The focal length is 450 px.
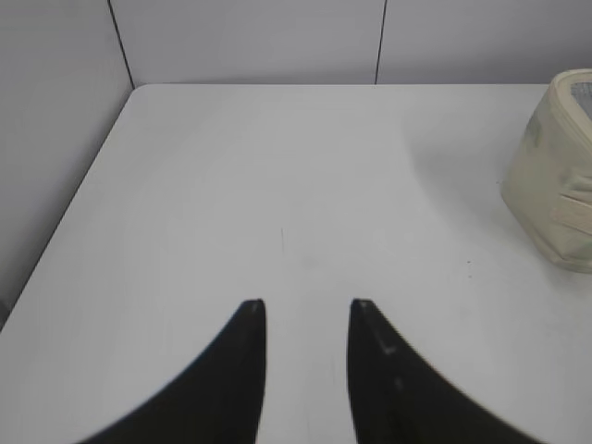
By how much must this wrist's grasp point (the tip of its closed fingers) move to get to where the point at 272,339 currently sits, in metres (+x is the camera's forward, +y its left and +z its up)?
(0.264, 0.023, -0.076)

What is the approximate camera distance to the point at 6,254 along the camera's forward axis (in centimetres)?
42.3

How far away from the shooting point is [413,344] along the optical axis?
38.0 cm

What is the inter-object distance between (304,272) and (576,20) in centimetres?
59.6

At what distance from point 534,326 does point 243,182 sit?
325 millimetres

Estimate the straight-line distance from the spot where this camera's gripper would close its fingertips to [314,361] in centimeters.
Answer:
26.5

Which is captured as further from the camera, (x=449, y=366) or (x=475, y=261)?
(x=475, y=261)

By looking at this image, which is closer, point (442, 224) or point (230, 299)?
point (230, 299)

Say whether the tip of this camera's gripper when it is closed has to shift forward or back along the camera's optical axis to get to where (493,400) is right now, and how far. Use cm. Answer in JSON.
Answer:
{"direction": "forward", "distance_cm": 22.7}

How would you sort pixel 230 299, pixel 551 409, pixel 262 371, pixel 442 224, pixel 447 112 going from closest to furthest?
1. pixel 262 371
2. pixel 551 409
3. pixel 230 299
4. pixel 442 224
5. pixel 447 112

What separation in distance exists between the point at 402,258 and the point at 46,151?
385 millimetres

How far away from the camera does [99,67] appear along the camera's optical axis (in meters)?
0.600

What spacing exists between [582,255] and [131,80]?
0.635 meters

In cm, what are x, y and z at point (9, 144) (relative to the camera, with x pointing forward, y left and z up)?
(42.3, 26.4, 5.7)

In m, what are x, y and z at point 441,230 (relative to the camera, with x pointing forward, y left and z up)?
(0.473, -0.151, -0.025)

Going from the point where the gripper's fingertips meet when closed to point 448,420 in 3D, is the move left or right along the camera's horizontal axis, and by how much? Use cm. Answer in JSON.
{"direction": "right", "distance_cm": 2.0}

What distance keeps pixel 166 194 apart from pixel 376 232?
236mm

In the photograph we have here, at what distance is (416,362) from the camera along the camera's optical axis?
8.7 cm

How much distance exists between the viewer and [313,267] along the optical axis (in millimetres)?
438

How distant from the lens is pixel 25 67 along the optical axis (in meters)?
0.444

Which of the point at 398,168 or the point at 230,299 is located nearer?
the point at 230,299

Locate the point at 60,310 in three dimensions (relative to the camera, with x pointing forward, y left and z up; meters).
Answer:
(0.405, 0.208, -0.091)

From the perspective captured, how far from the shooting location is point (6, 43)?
0.414 metres

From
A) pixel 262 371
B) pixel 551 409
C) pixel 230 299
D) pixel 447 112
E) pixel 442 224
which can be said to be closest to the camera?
pixel 262 371

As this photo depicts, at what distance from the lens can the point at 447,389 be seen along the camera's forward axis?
0.078m

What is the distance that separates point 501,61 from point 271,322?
1.923ft

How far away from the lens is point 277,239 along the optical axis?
465 millimetres
